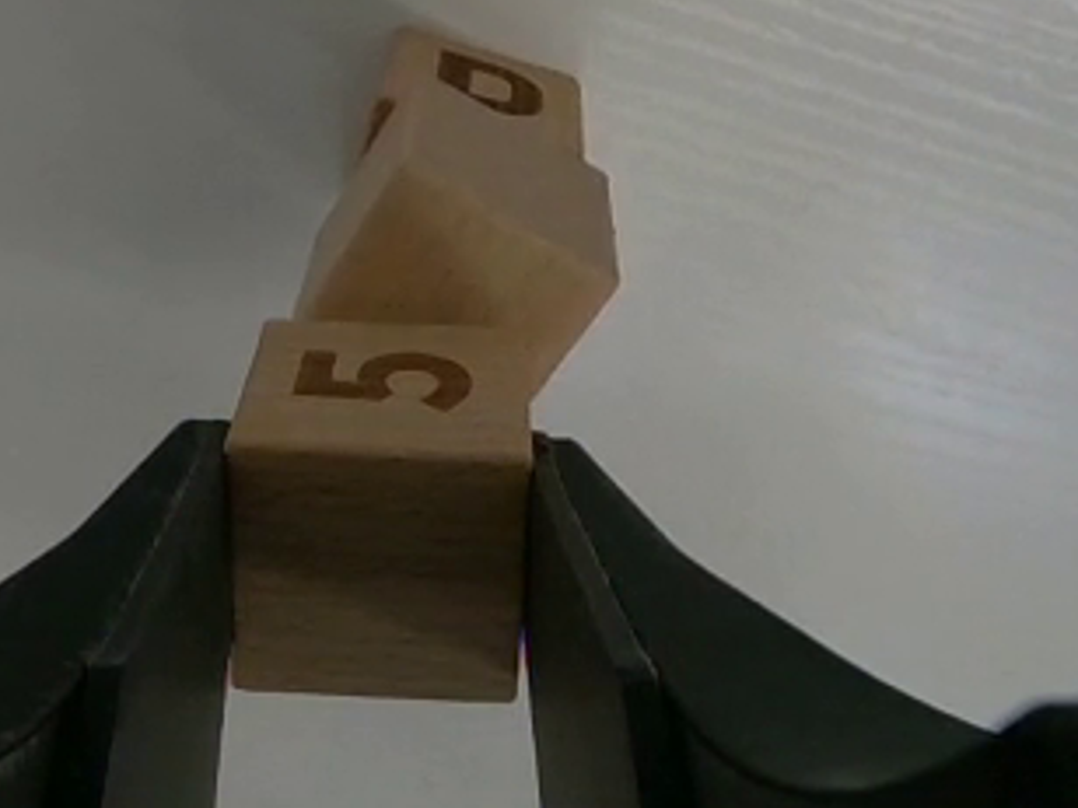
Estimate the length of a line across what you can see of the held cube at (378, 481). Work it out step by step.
Physical span ≈ 3.8 cm
Endpoints: (370, 692), (384, 325)
Span in the image = √((384 − 370)² + (692 − 325)²) = 367 px
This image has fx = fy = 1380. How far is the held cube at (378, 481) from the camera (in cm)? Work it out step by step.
Depth = focal length × physical span ÷ span in the image = 1380 × 3.8 ÷ 367 = 14.3 cm
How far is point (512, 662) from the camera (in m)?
0.14
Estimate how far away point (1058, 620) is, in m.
0.25
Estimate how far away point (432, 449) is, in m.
0.13
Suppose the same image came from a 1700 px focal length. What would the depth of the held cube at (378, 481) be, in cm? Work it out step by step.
Depth = focal length × physical span ÷ span in the image = 1700 × 3.8 ÷ 367 = 17.6 cm
